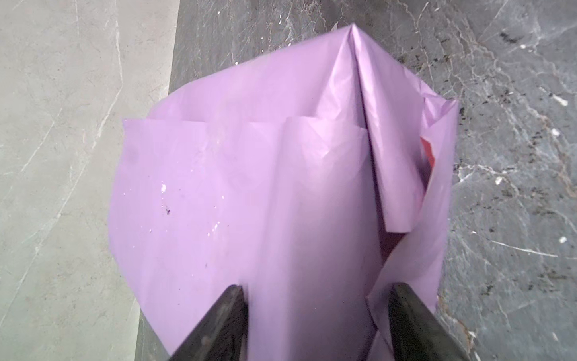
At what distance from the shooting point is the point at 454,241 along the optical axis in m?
0.115

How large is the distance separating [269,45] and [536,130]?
21.4 centimetres

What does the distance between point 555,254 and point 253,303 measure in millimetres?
109

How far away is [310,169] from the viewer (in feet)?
0.252

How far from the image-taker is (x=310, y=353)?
0.078 meters

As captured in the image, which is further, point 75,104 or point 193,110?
point 75,104

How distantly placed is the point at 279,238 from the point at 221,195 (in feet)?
0.162

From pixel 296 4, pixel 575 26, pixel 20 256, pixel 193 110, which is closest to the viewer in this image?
pixel 575 26

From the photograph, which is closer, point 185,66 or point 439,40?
point 439,40

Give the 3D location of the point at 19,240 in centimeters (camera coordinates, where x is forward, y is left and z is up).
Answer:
(37.1, 32.1, -6.4)

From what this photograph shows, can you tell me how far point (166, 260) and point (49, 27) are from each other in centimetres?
44.0

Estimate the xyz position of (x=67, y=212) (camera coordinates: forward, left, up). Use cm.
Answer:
(39.9, 29.2, -3.6)

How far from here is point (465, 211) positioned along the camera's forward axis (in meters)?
0.113

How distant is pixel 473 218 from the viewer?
11.0 cm

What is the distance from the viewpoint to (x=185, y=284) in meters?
0.139

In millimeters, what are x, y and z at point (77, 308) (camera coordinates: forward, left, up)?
(399, 269, -151)

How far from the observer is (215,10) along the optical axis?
1.160ft

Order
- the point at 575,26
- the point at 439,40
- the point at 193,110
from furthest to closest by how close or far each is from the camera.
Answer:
the point at 193,110, the point at 439,40, the point at 575,26

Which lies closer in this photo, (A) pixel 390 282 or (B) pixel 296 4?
(A) pixel 390 282

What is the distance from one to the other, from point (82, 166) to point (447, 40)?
18.53 inches

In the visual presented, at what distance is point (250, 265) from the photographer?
0.101 metres

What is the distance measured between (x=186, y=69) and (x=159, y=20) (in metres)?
0.171

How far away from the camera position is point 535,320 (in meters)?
0.093
